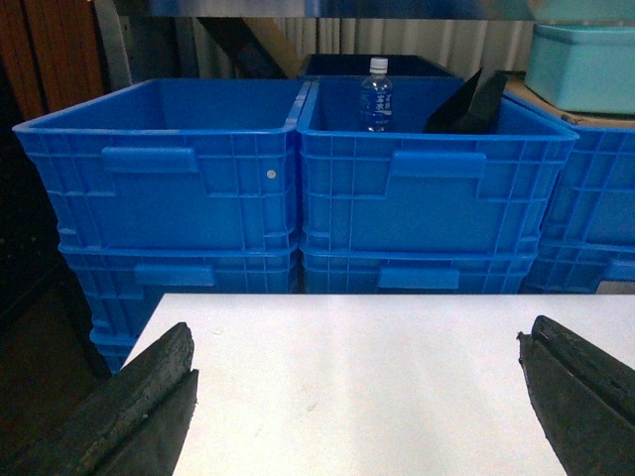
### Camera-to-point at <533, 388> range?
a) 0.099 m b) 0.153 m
a) 0.099 m

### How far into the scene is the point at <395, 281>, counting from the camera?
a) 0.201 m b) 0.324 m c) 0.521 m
c) 0.521 m

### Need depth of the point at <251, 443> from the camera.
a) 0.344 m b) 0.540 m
a) 0.344 m

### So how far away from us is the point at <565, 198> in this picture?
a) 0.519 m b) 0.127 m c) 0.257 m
a) 0.519 m

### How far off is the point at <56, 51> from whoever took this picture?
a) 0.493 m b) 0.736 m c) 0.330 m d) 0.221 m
b) 0.736 m

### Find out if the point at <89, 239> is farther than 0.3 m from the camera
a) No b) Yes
b) Yes

